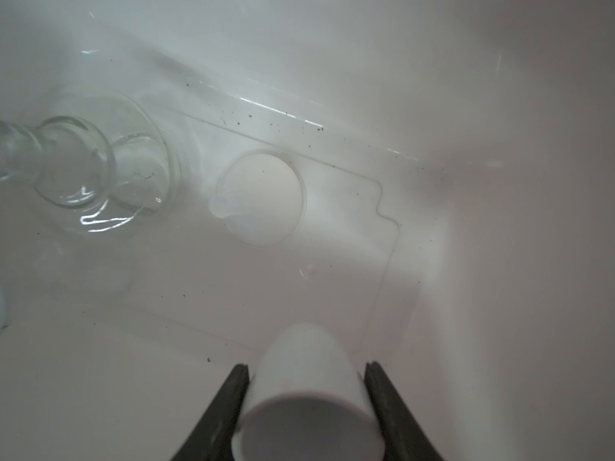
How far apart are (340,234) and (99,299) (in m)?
0.186

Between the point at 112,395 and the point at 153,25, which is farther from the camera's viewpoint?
the point at 112,395

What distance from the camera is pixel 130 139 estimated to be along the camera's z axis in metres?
0.132

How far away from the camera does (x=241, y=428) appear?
0.074 meters

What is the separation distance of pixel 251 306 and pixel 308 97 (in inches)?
5.61

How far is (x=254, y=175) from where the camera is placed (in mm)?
178

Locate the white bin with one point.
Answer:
(537, 159)

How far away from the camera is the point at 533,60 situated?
169mm

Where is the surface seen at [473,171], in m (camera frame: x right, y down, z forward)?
(0.112, -0.038, 0.177)

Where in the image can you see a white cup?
(309, 399)

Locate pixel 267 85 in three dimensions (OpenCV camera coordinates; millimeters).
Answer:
(-27, -90, 171)

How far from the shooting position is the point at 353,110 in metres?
0.172

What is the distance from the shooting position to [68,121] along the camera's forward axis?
0.115 metres

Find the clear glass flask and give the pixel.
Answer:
(57, 167)

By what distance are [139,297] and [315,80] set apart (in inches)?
7.58

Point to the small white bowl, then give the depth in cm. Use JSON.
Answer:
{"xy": [261, 197], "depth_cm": 18.0}

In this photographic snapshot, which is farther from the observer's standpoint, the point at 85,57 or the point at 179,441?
the point at 179,441

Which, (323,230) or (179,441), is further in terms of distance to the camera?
(179,441)

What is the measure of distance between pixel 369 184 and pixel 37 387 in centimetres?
29.8

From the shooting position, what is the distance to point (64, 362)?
0.199 metres

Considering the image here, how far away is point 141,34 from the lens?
0.549ft
